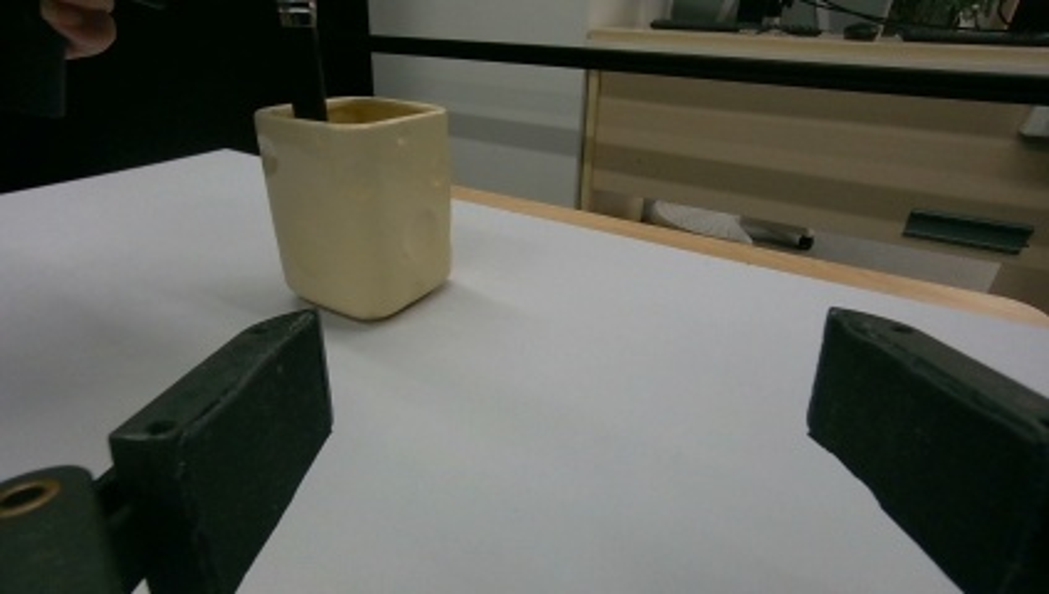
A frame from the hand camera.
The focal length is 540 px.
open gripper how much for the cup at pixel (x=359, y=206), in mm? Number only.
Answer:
97
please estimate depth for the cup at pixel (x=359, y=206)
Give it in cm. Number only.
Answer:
26.6
